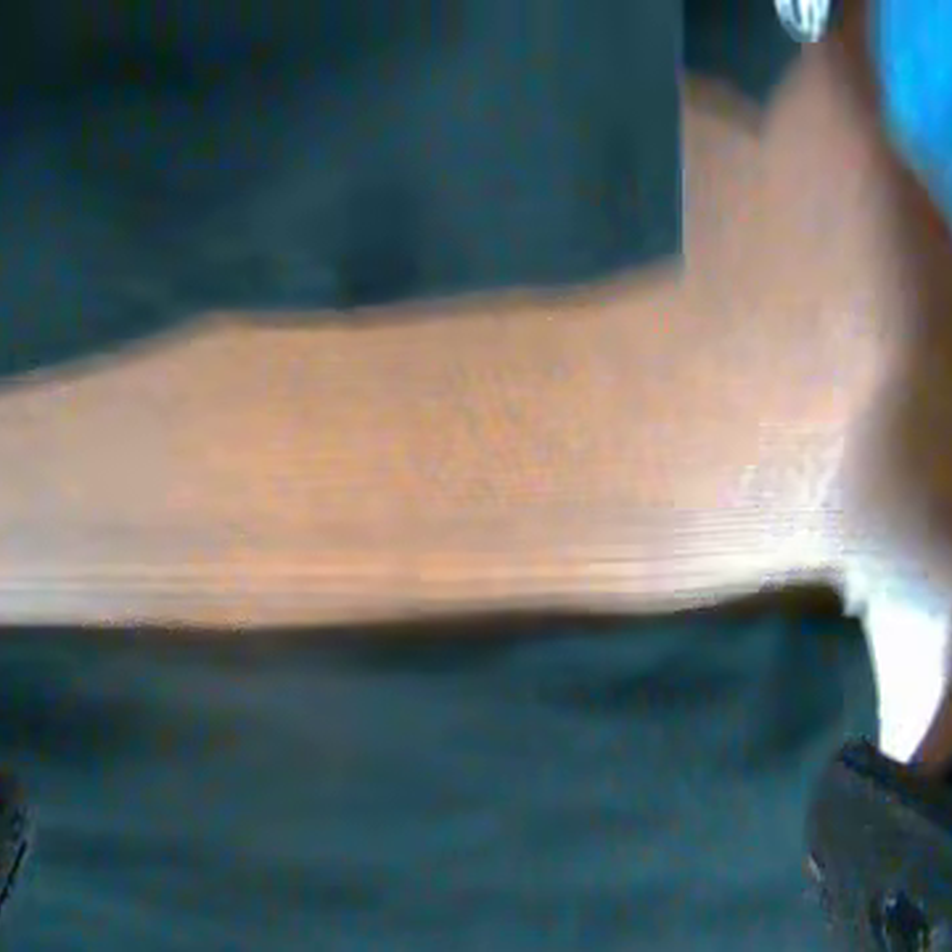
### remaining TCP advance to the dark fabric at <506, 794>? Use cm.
14.8 centimeters

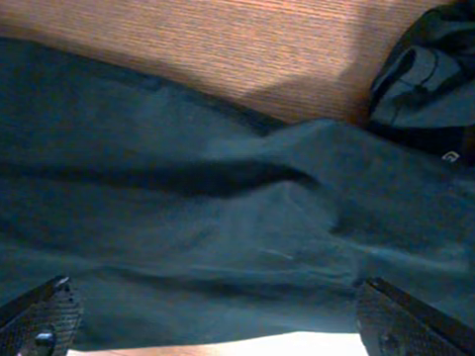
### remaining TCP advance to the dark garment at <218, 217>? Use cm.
17.3 centimeters

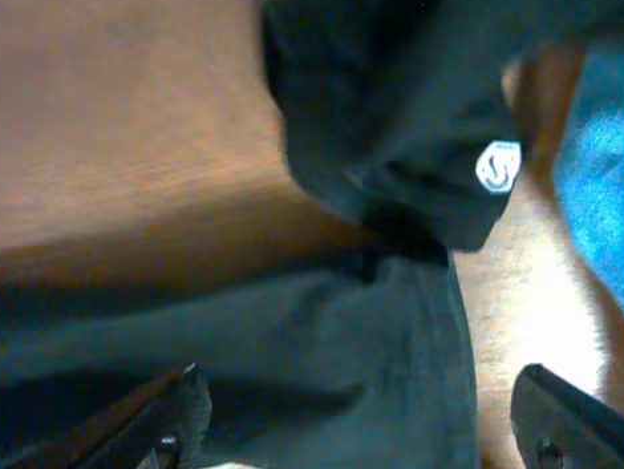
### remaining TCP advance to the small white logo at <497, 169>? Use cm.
8.2 centimeters

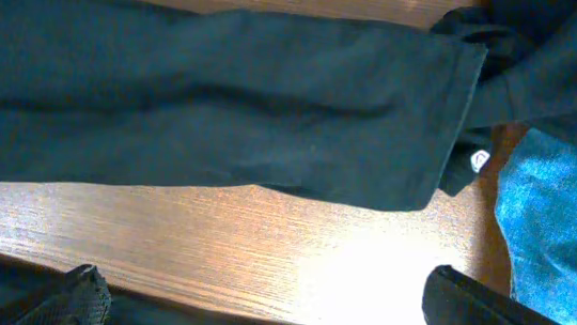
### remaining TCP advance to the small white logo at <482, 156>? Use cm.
16.9 centimeters

